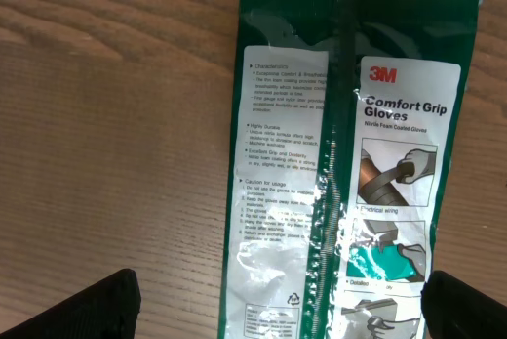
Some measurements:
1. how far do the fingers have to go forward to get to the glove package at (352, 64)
4.7 in
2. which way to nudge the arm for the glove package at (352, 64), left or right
right
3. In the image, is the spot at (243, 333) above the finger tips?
no
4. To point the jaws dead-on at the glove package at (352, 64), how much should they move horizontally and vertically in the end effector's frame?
right by 1.7 in; up by 2.0 in
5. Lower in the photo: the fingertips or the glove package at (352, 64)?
the fingertips
